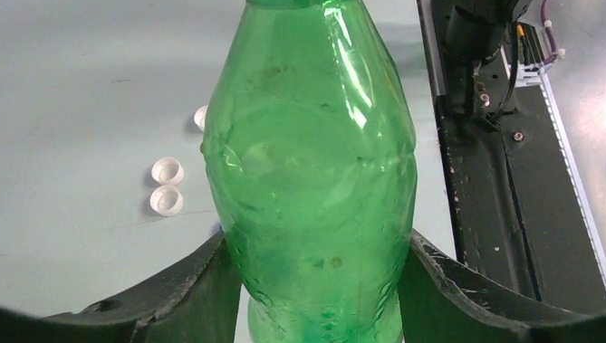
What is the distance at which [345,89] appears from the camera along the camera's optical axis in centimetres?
8.5

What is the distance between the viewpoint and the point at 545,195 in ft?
1.213

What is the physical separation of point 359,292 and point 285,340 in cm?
3.2

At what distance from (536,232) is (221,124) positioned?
0.363 metres

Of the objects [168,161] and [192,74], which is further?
[192,74]

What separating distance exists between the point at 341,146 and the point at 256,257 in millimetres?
39

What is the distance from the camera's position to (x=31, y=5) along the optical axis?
24.39 inches

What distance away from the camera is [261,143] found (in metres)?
0.088

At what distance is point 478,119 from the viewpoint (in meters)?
0.415

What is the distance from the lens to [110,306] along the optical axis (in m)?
0.075

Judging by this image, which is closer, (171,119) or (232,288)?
(232,288)

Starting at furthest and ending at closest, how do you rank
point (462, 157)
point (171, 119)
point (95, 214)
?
point (171, 119) → point (95, 214) → point (462, 157)

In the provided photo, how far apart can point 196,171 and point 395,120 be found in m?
0.374

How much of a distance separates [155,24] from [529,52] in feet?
1.625

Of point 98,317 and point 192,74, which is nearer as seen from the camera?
point 98,317

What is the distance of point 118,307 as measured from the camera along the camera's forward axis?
0.240 feet

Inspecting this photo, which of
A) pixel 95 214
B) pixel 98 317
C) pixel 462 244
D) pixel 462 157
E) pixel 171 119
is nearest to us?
pixel 98 317

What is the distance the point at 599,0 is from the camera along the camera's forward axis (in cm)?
48.8

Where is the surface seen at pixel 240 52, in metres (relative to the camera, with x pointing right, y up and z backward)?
(-0.014, 0.027, -0.090)

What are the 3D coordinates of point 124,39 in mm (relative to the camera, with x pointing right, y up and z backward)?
(-245, 182, -558)

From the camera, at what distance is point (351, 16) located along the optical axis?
0.085m

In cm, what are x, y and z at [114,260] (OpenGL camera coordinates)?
(-19.0, -9.0, -40.2)

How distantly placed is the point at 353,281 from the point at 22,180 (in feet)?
1.619
